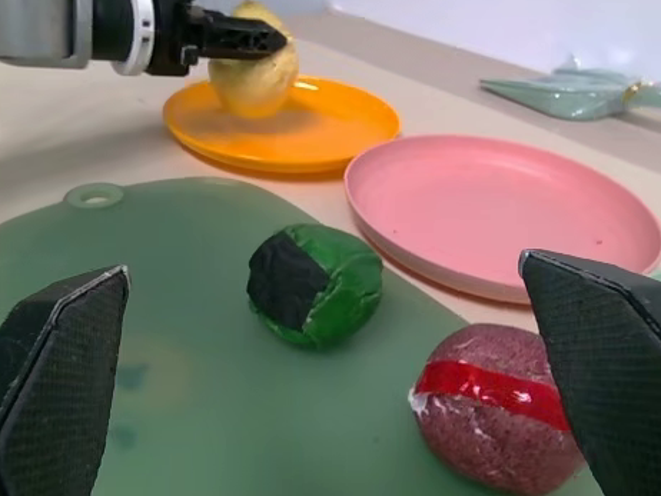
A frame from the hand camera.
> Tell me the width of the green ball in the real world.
5.8 centimeters
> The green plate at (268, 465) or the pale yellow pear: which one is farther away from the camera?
the pale yellow pear
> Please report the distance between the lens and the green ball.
23.5 centimeters
